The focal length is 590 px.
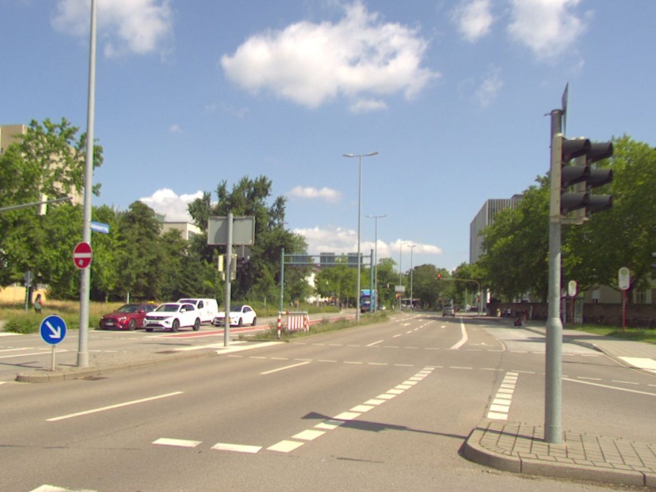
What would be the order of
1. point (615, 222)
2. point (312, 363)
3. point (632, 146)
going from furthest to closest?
point (632, 146) → point (615, 222) → point (312, 363)

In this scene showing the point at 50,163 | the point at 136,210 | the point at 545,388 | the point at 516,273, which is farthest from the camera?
the point at 516,273

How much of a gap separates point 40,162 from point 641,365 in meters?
38.3

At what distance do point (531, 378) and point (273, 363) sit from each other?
5904mm

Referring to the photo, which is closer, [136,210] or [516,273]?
[136,210]

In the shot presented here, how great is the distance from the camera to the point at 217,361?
1493 cm

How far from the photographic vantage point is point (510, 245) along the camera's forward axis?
227 ft

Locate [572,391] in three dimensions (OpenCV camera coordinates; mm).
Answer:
(4471, 2625, 11284)

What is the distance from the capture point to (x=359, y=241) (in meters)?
43.4

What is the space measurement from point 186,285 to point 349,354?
2211 inches

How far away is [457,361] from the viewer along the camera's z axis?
53.5 feet

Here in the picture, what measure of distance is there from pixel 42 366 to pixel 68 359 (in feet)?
5.27

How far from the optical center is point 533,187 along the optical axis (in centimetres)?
7776

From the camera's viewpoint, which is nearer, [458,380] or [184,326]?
[458,380]

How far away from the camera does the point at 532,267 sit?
64.7m

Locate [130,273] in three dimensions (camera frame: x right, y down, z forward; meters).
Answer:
(-12.31, 1.67, 35.35)

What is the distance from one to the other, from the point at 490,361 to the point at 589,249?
47.9 m

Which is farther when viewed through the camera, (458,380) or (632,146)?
(632,146)

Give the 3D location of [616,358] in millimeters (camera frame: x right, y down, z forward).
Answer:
(8525, 3296, 18433)

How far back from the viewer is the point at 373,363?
15179 millimetres

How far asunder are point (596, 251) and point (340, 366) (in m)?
46.7

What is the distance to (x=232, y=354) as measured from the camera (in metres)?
17.0

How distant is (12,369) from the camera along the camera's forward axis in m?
12.1
